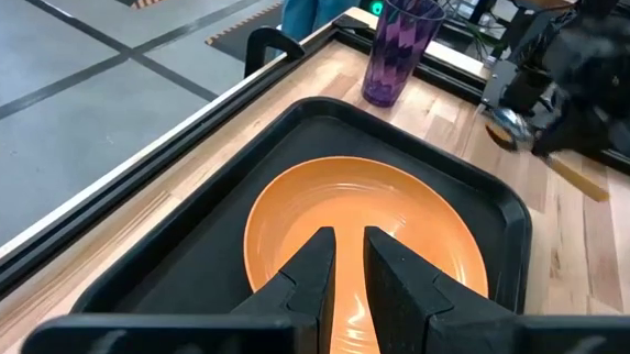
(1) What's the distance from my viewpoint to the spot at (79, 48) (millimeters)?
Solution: 1921 mm
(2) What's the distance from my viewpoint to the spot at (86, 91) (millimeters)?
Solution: 1710 mm
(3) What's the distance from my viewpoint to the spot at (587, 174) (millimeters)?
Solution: 584 mm
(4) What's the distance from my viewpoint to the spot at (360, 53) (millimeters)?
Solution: 697 mm
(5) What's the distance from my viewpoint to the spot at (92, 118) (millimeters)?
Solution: 1601 mm
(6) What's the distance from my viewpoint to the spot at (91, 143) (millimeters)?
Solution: 1502 mm
